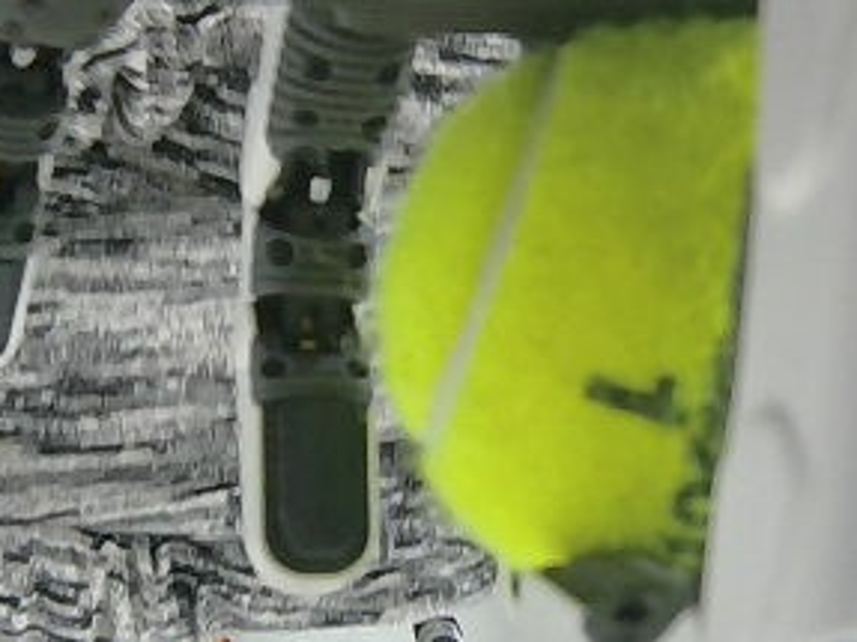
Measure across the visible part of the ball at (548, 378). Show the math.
Physical size ≈ 4.2 cm
Edges: (529, 570), (584, 35)
Size in pixels = √((584 − 529)² + (570 − 35)²) = 538 px
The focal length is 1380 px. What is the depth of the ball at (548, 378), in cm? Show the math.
Distance from the camera = focal length × physical size ÷ size in pixels = 1380 × 4.2 ÷ 538 = 10.8 cm
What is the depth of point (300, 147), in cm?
20.0
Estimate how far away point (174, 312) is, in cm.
105.5
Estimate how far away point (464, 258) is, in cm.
11.4
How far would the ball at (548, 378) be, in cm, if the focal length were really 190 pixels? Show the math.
Distance from the camera = focal length × physical size ÷ size in pixels = 190 × 4.2 ÷ 538 = 1.5 cm
